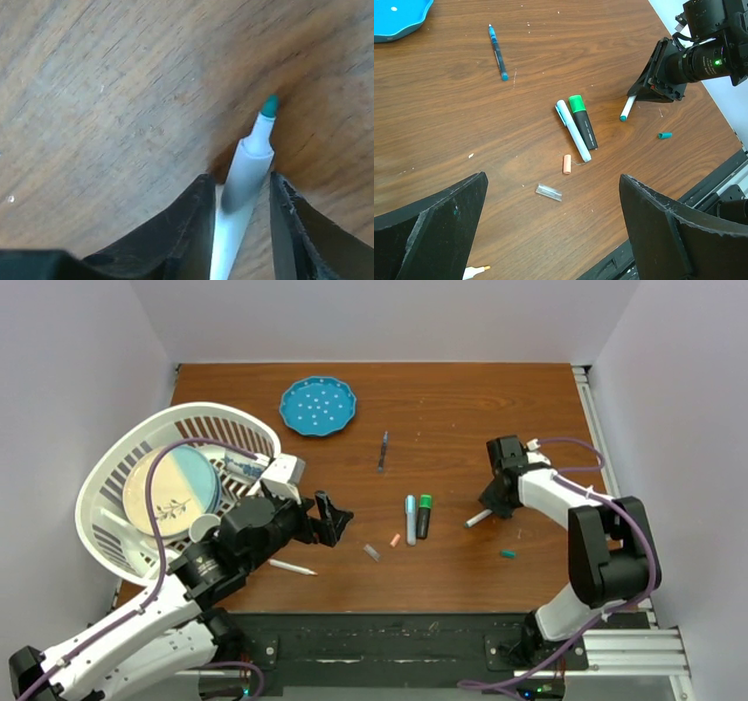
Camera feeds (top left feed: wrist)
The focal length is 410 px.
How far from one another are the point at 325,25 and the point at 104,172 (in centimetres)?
9.8

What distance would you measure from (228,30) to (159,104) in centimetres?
3.6

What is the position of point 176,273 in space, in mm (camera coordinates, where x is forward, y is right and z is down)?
(73, -2, 23)

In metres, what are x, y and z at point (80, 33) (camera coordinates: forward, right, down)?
(0.143, -0.035, -0.036)

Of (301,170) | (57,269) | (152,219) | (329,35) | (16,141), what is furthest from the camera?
(16,141)

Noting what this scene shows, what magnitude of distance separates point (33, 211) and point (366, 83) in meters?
0.142

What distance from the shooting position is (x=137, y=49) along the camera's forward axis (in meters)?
0.140

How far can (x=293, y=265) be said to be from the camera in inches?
2.82

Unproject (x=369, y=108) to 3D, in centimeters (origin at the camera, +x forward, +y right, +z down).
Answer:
(12.8, 6.0, -1.0)

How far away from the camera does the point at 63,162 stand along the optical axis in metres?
0.168

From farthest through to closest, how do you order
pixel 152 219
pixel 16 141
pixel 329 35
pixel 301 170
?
pixel 16 141 > pixel 301 170 > pixel 329 35 > pixel 152 219

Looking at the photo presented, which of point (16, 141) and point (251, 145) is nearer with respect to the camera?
point (251, 145)

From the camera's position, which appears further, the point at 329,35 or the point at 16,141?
the point at 16,141

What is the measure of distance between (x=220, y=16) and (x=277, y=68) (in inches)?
0.97

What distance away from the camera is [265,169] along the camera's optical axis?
0.142 metres

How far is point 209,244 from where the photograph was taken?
0.127m

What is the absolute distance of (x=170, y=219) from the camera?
0.101 meters

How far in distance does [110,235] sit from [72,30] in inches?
3.33

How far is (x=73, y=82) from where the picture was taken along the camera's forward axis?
5.97 inches

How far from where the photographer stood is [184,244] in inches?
3.37

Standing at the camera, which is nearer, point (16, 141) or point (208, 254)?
point (208, 254)

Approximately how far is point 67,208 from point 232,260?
2.79 inches

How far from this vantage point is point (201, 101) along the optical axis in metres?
0.143
